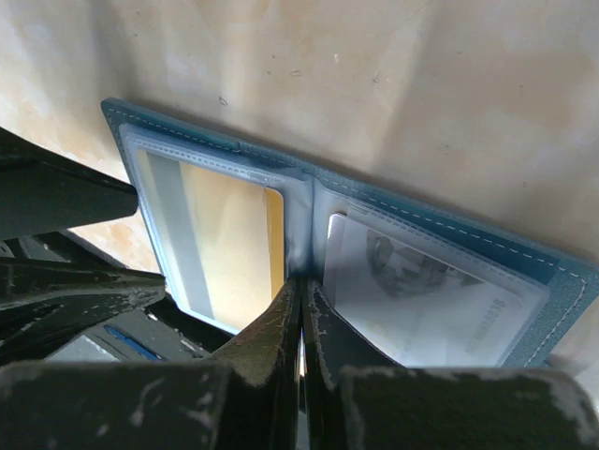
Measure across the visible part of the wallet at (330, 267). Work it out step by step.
Real size ≈ 14.5 cm
Edge pixels: (139, 201), (554, 345)
Size in the image = sqrt((554 - 139)^2 + (345 - 201)^2) = 439 px
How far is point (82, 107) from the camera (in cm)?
16.0
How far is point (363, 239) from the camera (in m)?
0.12
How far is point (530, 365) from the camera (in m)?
0.12
